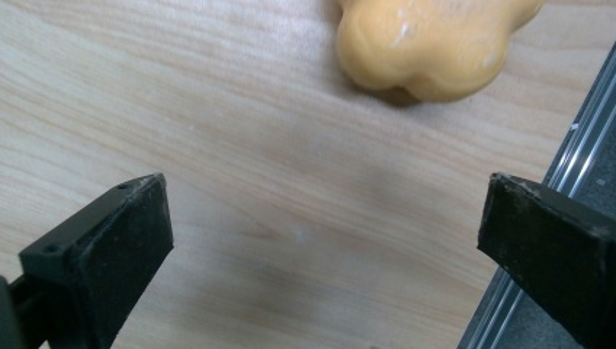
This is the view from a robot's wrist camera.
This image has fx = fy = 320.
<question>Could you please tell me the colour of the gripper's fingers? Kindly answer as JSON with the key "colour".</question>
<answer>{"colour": "black"}</answer>
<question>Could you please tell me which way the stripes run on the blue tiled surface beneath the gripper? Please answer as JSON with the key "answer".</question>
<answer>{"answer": "The surface beneath the gripper is not blue tile; it is light brown with a wood-grain pattern, and the grain runs diagonally from upper left to lower right."}</answer>
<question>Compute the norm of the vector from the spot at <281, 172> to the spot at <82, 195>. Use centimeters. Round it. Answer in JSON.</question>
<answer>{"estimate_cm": 8}</answer>
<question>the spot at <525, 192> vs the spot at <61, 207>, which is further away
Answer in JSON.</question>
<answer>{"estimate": "spot at <61, 207>"}</answer>
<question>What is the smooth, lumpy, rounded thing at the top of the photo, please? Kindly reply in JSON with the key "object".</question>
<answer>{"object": "a glossy yellow-orange item with rounded lobes, exact identity unclear"}</answer>
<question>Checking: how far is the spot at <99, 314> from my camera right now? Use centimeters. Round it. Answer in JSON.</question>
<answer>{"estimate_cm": 6}</answer>
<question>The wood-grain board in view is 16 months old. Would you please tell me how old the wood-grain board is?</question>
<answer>16 months old</answer>
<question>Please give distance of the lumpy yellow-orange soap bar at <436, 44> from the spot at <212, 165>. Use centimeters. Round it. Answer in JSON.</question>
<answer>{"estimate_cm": 9}</answer>
